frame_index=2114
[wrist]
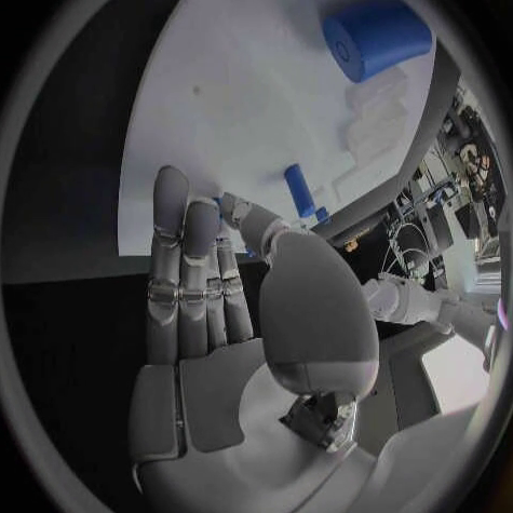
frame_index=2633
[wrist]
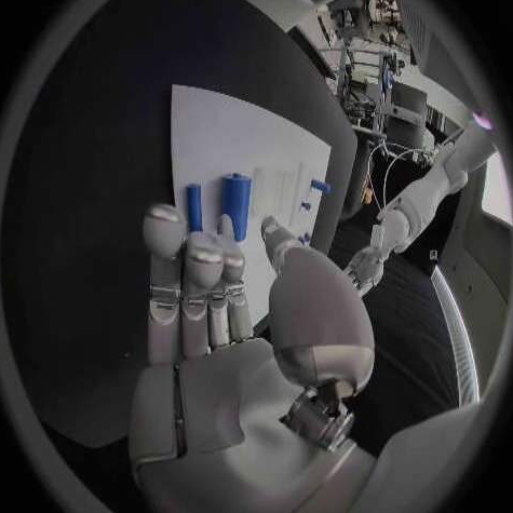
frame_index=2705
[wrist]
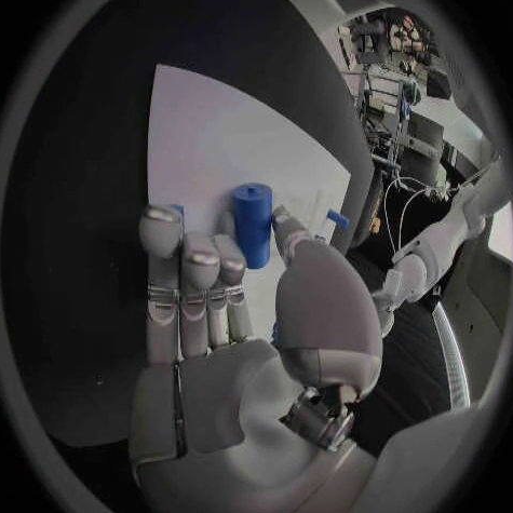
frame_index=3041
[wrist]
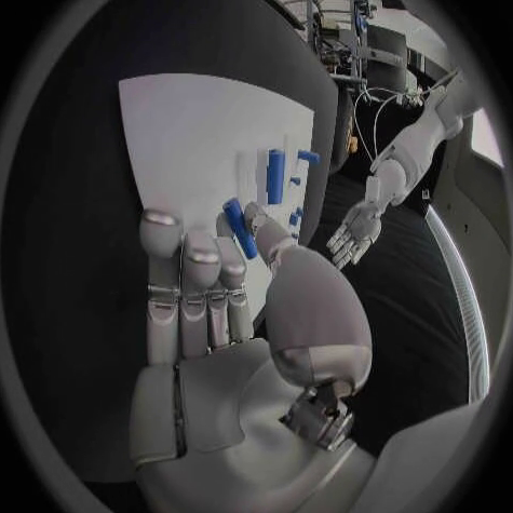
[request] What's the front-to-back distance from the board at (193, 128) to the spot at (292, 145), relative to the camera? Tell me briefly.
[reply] Around 0.140 m, I think.
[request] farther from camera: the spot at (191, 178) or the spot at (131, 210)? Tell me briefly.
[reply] The spot at (191, 178) is further away.
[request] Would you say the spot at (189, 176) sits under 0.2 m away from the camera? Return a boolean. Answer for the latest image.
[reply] True
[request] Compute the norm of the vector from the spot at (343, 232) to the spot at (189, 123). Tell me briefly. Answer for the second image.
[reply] About 2.497 m.
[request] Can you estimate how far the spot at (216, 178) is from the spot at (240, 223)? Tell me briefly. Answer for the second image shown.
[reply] Estimated: 0.049 m.
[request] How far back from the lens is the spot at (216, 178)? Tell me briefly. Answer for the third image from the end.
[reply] Approximately 0.151 m.
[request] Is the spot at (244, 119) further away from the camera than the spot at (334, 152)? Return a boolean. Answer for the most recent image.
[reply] False
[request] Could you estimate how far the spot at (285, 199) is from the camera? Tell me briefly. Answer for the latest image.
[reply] Around 0.288 m.
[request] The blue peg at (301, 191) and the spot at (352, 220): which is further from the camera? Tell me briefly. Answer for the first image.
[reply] The farther one is the spot at (352, 220).
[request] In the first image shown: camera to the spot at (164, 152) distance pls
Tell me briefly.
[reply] Close to 0.074 m.
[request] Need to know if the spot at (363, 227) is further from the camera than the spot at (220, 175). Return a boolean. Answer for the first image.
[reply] True
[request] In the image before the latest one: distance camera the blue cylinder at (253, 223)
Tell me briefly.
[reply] Estimated at 0.118 m.
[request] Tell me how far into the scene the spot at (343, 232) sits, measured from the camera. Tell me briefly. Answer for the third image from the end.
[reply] I'd say 2.102 m.
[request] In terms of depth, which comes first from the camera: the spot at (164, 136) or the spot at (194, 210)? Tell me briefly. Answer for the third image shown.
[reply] The spot at (164, 136), I think.
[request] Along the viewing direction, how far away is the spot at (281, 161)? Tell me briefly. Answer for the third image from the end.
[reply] It's about 0.212 m away.
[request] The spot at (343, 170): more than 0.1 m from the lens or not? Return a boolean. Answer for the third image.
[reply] True
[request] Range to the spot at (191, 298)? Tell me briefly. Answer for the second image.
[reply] That's 0.084 m.
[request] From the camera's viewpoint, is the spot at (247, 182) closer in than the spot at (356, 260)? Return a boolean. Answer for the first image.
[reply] True
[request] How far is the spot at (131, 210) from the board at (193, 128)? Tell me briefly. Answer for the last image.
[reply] Just about 0.076 m.
